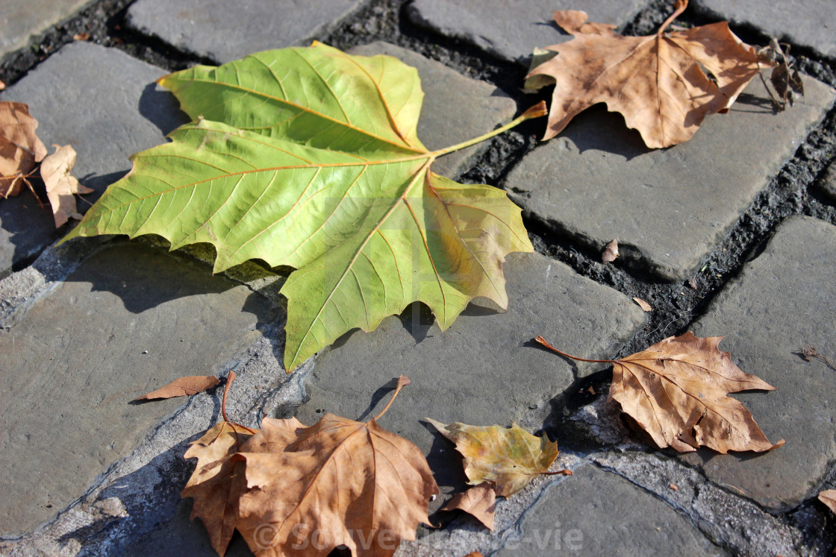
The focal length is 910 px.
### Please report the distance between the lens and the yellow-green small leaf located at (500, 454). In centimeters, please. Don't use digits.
Thirty-three centimetres

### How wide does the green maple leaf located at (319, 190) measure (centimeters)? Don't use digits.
Seventeen centimetres

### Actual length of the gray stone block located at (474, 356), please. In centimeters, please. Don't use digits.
Fourteen centimetres

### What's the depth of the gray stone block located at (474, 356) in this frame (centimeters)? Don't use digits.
Thirty-six centimetres

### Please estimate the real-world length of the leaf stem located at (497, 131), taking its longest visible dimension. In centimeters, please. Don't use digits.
Six centimetres

